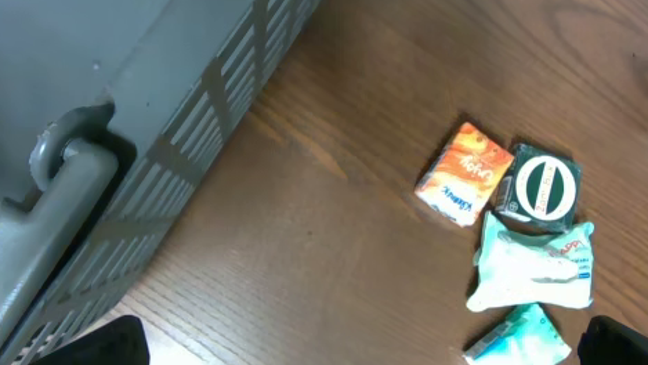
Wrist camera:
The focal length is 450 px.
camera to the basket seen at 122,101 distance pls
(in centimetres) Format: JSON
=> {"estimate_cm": 10.9}
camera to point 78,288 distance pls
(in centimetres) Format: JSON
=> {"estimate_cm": 19.1}
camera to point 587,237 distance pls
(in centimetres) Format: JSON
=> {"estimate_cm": 37.0}
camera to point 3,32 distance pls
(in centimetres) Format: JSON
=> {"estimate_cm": 35.9}
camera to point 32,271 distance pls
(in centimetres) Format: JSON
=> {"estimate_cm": 9.7}
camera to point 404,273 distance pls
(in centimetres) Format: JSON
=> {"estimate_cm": 37.7}
